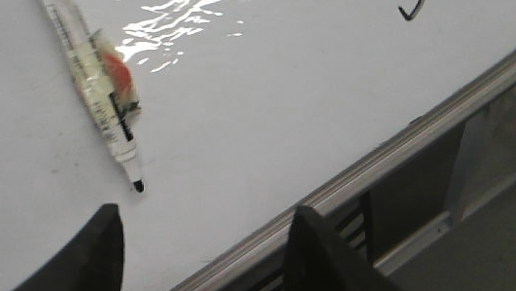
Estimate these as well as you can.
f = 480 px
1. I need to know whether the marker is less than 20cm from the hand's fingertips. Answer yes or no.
Yes
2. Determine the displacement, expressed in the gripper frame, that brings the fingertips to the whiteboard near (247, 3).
Right 2.7cm; up 2.9cm; forward 18.2cm
